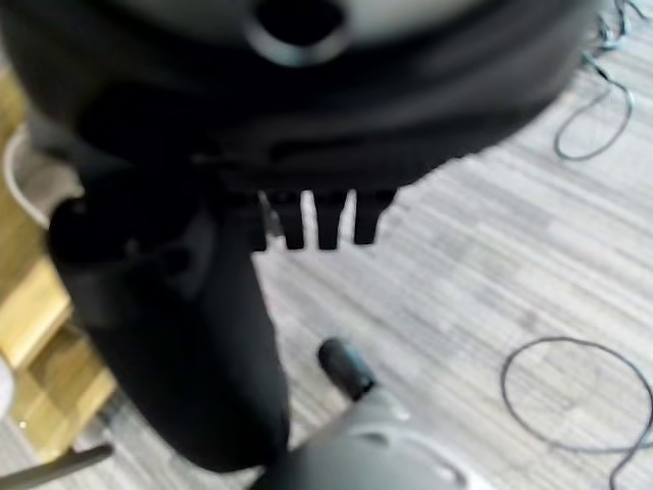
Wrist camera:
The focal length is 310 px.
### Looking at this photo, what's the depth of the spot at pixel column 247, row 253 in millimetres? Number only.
82

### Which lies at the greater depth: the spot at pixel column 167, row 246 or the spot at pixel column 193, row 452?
spot at pixel column 193, row 452

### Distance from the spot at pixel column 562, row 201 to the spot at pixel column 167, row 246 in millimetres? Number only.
722

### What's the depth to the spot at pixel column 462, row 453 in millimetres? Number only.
499

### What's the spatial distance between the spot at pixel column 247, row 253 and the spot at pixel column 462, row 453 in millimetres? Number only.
581

